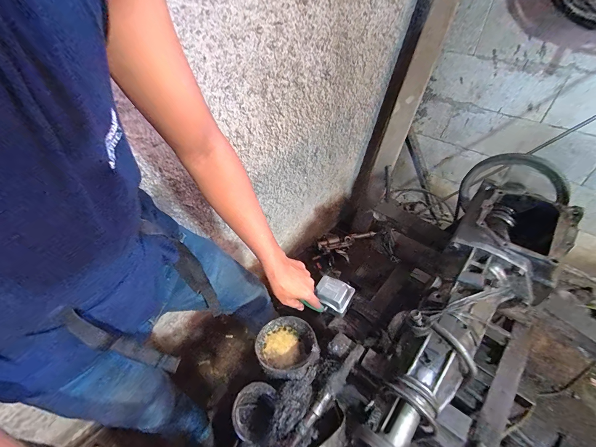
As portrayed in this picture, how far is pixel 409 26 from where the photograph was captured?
121.8cm

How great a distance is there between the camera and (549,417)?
3.185 ft

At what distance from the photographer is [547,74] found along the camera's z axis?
39.73 inches

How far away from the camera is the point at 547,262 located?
1.546ft

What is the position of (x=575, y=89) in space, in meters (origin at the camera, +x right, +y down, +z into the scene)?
(0.979, -0.470, 0.956)

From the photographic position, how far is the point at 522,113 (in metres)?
1.112

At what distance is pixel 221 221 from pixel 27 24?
858 mm

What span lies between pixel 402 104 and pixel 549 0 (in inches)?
21.06

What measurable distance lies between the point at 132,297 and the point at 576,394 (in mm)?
1504

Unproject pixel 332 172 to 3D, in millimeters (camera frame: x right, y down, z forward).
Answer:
(174, -258, 1368)

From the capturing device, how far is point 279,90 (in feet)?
2.983

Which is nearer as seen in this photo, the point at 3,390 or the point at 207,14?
the point at 3,390

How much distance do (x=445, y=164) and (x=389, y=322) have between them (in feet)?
3.848

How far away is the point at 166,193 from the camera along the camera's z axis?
0.803 meters

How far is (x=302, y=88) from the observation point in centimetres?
96.8

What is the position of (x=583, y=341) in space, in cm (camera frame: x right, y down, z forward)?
(58.2, 24.1, 55.4)

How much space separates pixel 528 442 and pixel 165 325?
48.54 inches

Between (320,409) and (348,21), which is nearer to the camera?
(320,409)

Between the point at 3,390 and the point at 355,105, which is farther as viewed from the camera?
the point at 355,105

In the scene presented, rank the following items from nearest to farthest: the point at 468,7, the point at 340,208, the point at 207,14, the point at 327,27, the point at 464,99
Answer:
the point at 207,14
the point at 327,27
the point at 468,7
the point at 464,99
the point at 340,208

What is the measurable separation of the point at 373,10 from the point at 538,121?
0.786m

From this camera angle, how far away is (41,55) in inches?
6.94

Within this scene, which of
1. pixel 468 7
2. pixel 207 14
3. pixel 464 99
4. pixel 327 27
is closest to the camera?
pixel 207 14
